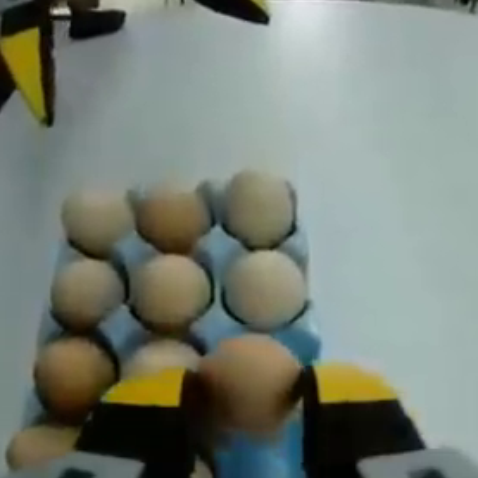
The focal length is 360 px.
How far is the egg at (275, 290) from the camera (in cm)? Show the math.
True size ≈ 3.8 cm
Opposite edges: (225, 290), (306, 290)
Size in pixels = 306 − 225 = 81 px
Distance from the camera = focal length × true size / size in pixels = 360 × 3.8 / 81 = 16.9 cm
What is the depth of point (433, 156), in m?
0.275
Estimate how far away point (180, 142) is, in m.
0.301
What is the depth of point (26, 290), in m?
0.213
